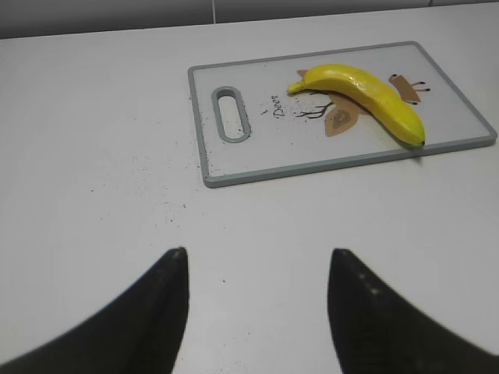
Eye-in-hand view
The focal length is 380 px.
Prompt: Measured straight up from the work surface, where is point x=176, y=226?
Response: It's 0.0 inches up.

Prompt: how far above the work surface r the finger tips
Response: The tips are 8.8 inches up.

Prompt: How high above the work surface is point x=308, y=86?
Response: It's 0.8 inches up.

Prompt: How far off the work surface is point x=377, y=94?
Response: Its height is 1.4 inches.

